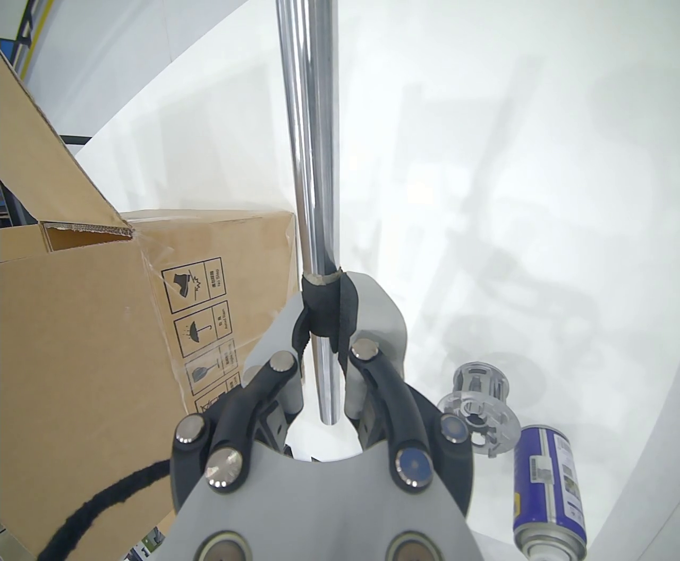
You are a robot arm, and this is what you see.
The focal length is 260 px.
**Question:** Estimate the camera's range to pixel (138, 172). [cm] Just the number.
**Answer:** 43.4

**Question:** What's the z-distance of pixel (196, 167) from the camera? [cm] Just the number.
**Answer:** 34.4

**Question:** Which one is closer up, pixel (127, 269) or pixel (189, 111)?
**Answer:** pixel (127, 269)

**Question:** Can you tell how far pixel (194, 415) is from the camera? [cm] Just the number.
**Answer:** 7.2

**Question:** Of pixel (426, 114) and pixel (120, 50), which sits deeper in the scene?
**Answer:** pixel (120, 50)

**Question:** Looking at this photo, what's the depth of the spray can at (546, 478)? [cm] Just the number.
**Answer:** 17.0

